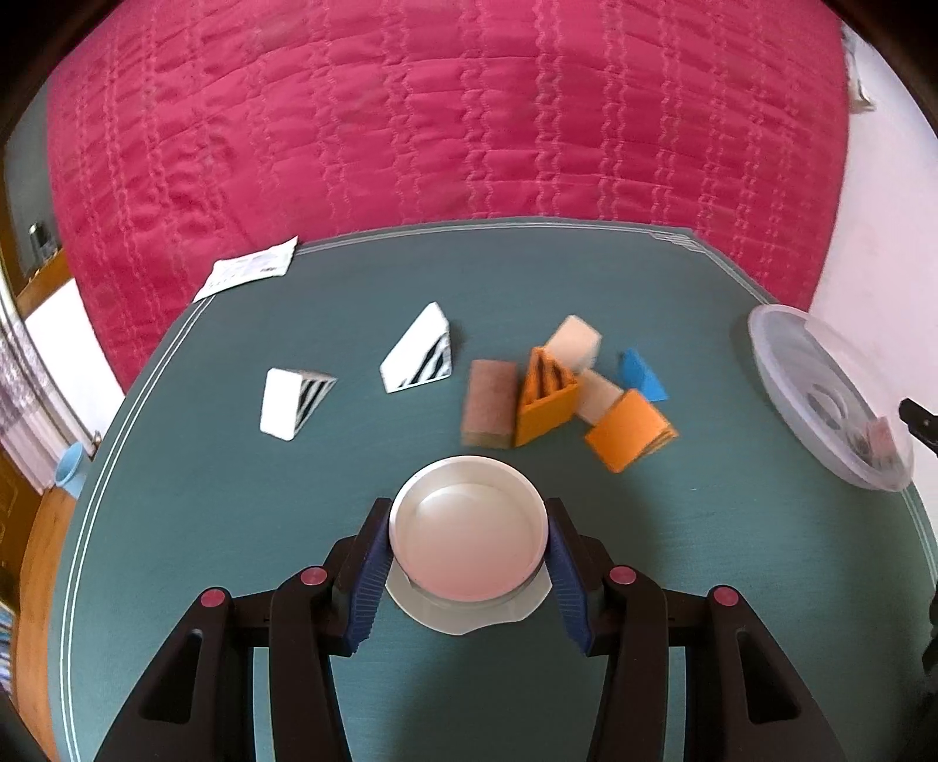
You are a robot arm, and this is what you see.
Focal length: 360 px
Input: If this photo were rotated a quarter turn counterclockwise, would the white paper slip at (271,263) end up above or below the brown block at (486,408)?
(A) above
(B) below
Output: B
Input: If things can only be pushed leftward in the camera's view, which of the brown block at (486,408) or the white paper slip should be pushed to widen the gap between them?
(A) the brown block
(B) the white paper slip
Output: B
Input: If someone wrongly assumed the brown block at (486,408) and the white paper slip were equally far from the camera, would they overestimate or underestimate how big the brown block at (486,408) is compared with the white paper slip?
(A) underestimate
(B) overestimate
Output: B
Input: If a level laser beam moves downward across the image from its top, which of the brown block at (486,408) or the white paper slip does it cross first?
(A) the white paper slip
(B) the brown block
Output: A
